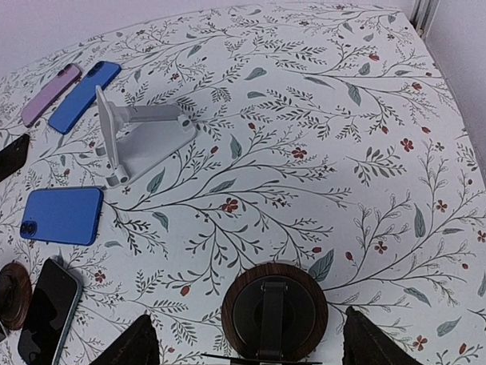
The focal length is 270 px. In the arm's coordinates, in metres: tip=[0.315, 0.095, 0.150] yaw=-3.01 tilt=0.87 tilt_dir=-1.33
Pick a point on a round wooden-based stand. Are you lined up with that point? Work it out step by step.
Round wooden-based stand: pixel (303, 314)
Spot straight below the gripper: (269, 317)
Offset right in the picture ≈ 0.027 m
Offset up in the picture ≈ 0.000 m
Picture right, in the arm's axes = (cos(yaw), sin(yaw)) = (cos(-3.01), sin(-3.01)) = (-0.991, -0.131)
Picture up, in the arm's axes = (-sin(yaw), cos(yaw)) = (0.131, -0.991)
Move = offset right × picture right + offset up × picture up = 0.027 × (-0.991, -0.131) + 0.000 × (0.131, -0.991) = (-0.027, -0.004) m
Target = tip + move = (0.315, 0.095) + (-0.027, -0.004) = (0.288, 0.091) m
Distance to move = √((-0.027)² + (-0.004)²) = 0.027 m
Lined up (within 0.02 m)? 0.027 ≥ 0.02, so no
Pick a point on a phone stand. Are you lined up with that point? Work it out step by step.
Phone stand: pixel (165, 130)
Spot straight below the gripper: (269, 317)
Offset right in the picture ≈ -0.117 m
Offset up in the picture ≈ 0.206 m
Picture right, in the arm's axes = (cos(yaw), sin(yaw)) = (cos(-3.01), sin(-3.01)) = (-0.991, -0.131)
Picture up, in the arm's axes = (-sin(yaw), cos(yaw)) = (0.131, -0.991)
Move = offset right × picture right + offset up × picture up = -0.117 × (-0.991, -0.131) + 0.206 × (0.131, -0.991) = (0.143, -0.189) m
Target = tip + move = (0.315, 0.095) + (0.143, -0.189) = (0.458, -0.094) m
Distance to move = √(0.143² + (-0.189)²) = 0.237 m
Lined up (within 0.02 m)? 0.237 ≥ 0.02, so no
